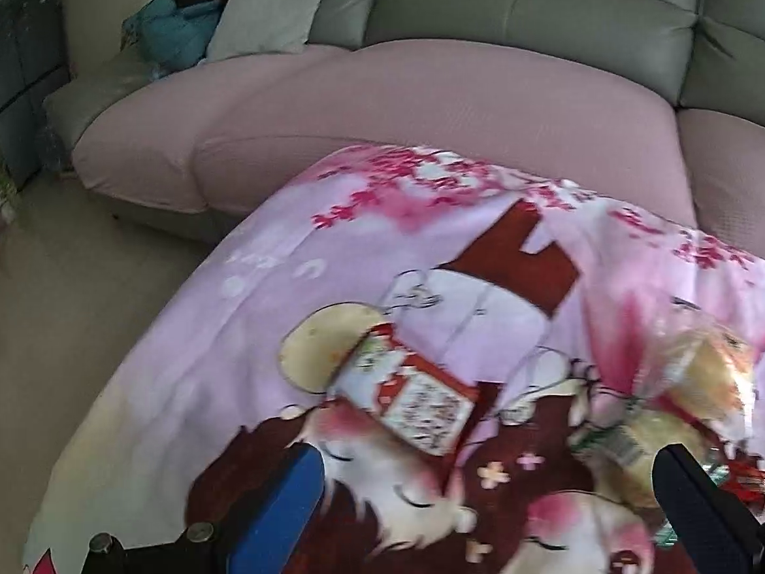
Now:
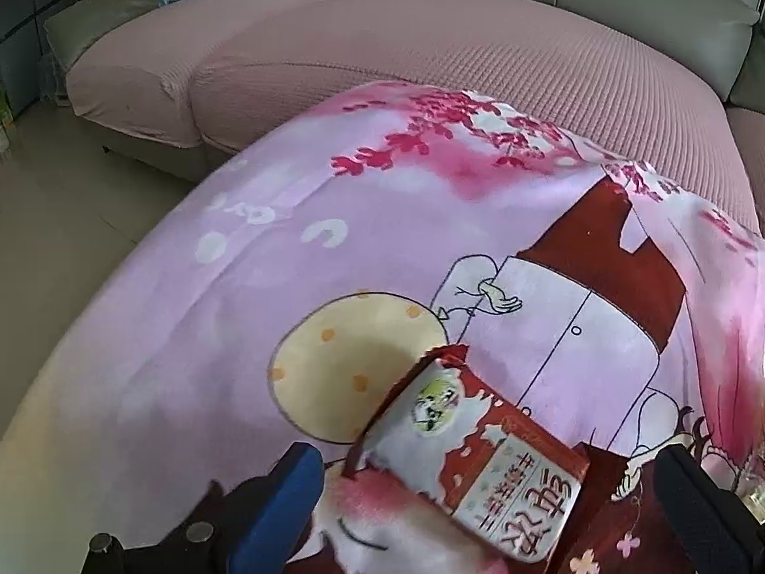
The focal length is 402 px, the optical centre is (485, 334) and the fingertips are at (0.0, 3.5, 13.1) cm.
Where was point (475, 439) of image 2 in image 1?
[396, 375]
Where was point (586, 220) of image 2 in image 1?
[498, 235]
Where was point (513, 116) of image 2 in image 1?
[451, 162]
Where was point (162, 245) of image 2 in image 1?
[196, 289]
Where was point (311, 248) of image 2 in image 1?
[301, 279]
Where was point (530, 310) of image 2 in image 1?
[446, 302]
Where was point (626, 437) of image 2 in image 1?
[519, 379]
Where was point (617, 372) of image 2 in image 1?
[512, 337]
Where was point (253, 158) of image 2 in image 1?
[256, 221]
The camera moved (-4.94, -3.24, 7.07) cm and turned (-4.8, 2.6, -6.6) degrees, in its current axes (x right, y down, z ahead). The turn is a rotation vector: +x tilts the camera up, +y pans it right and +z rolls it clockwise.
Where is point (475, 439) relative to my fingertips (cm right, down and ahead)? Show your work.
Match in image 1: (396, 375)
Lens distortion: small
Corrected for the turn = (396, 375) rotated by (4.8, -2.6, 6.6) degrees = (375, 330)
Parallax in y = 330 - 439 = -109 px
Pixels from centre = 330 - 334 = -4 px
Depth = (focal length · move down - pixels from centre · move ahead) / parallax = (402 · (-3.24) - (-4) · 7.07) / (-109) = (-1302.48 - (-28.28)) / (-109) = -1274.2 / (-109) = 11.7 cm
Right of the camera = (x - centre x) · depth / focal length = (475 - 485) · 11.7 / 402 = -0.3 cm
Down from the camera = (y - centre y) · depth / focal length = (439 - 334) · 11.7 / 402 = 3.1 cm
From the fingertips = (right, down, depth) - fingertips = (-0.3, 3.1, 11.7) - (0.0, 3.5, 13.1) = (-0.3, -0.4, -1.4) cm
Is that point where the fingertips would close? yes
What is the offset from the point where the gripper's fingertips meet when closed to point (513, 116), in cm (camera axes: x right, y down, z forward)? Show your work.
Match in image 1: (451, 162)
Lens distortion: too large to triangulate
Depth by eye ≈ 27.4 cm
Right of the camera ≈ 2.2 cm
Down from the camera ≈ -16.7 cm
From the fingertips = (right, down, depth) - fingertips = (2.2, -16.7, 27.4) - (0.0, 3.5, 13.1) = (2.2, -20.2, 14.3) cm
Is that point where the fingertips would close? no
